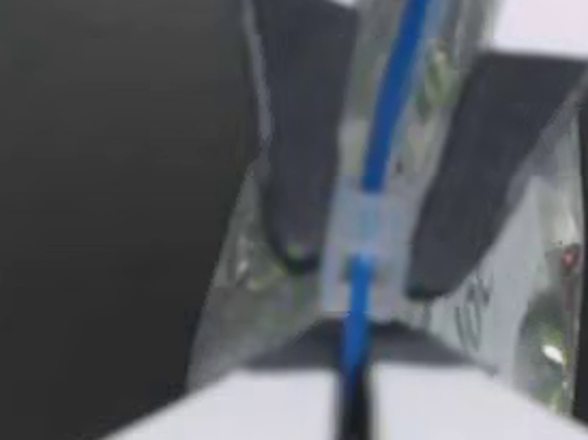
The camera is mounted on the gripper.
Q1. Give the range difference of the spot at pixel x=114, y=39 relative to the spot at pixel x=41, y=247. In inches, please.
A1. 2 in

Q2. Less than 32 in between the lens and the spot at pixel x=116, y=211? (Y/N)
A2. Y

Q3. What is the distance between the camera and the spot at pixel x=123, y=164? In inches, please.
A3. 14 in

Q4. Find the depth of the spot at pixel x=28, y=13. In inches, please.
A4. 15 in

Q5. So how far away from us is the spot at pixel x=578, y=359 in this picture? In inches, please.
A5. 12 in

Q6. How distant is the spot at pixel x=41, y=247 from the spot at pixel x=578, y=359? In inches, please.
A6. 5 in

